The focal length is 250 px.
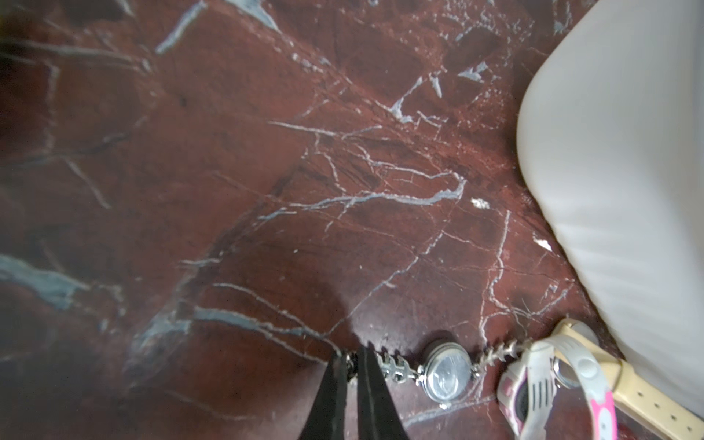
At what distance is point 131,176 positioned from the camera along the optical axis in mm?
78

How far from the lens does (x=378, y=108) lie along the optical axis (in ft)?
0.332

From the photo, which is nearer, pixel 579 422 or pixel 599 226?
pixel 599 226

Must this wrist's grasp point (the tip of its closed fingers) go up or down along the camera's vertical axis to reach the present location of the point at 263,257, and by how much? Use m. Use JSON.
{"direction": "up", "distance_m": 0.037}

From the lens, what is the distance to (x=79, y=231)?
75 millimetres

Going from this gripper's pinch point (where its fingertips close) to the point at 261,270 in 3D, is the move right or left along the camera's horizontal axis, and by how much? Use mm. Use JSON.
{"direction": "left", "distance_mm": 34}

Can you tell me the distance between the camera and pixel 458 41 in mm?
110

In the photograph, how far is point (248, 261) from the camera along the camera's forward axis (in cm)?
9.0

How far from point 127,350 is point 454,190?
0.137 meters

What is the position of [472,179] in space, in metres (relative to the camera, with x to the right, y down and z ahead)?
(0.058, -0.018, 0.118)

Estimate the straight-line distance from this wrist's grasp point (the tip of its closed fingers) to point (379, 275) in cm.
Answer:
3.2

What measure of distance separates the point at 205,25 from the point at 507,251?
15.7cm

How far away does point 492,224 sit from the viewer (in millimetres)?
123

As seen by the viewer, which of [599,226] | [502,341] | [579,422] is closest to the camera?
[599,226]

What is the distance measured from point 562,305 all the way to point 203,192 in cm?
19.2

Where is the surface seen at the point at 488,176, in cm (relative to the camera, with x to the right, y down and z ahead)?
(6.7, -2.0, 12.1)

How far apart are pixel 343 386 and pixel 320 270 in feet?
0.125

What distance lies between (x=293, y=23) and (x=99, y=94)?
0.213 ft

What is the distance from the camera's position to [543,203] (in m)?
0.120

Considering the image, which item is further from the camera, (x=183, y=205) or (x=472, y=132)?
(x=472, y=132)

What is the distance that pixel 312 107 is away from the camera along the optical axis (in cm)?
9.3

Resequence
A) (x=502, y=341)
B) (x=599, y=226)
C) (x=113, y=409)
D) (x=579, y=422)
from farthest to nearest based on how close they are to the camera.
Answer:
(x=579, y=422), (x=502, y=341), (x=599, y=226), (x=113, y=409)

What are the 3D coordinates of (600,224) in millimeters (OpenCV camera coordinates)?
(103, 2, 102)

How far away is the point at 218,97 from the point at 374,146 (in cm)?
5.9

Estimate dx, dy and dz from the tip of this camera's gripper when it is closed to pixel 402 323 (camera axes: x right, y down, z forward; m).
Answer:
(0.023, -0.006, 0.016)

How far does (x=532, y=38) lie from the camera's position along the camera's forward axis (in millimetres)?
123

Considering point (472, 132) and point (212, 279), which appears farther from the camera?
point (472, 132)
